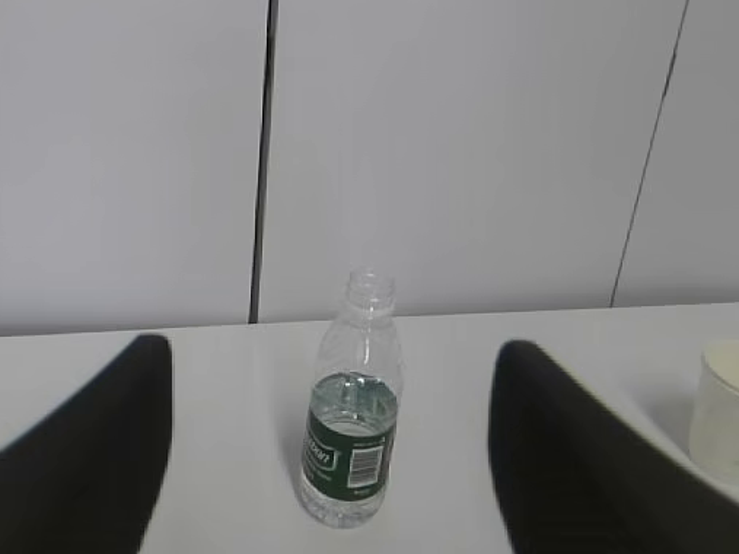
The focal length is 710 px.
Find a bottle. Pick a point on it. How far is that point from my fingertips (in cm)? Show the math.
Where the fingertips would meet: pixel (340, 368), depth ~ 12.0 cm
Bottle: pixel (350, 430), depth ~ 43.9 cm
Forward = object depth - fingertip depth = 43.9 - 12.0 = 31.9 cm
Right of the fingertips ~ 1.2 cm
Down from the fingertips ~ 12.2 cm
Distance = sqrt(forward**2 + right**2 + down**2) = sqrt(31.9**2 + 1.2**2 + 12.2**2) = 34.2 cm
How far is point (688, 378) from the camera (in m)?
0.668
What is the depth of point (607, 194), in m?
0.740
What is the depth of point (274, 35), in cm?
59.1
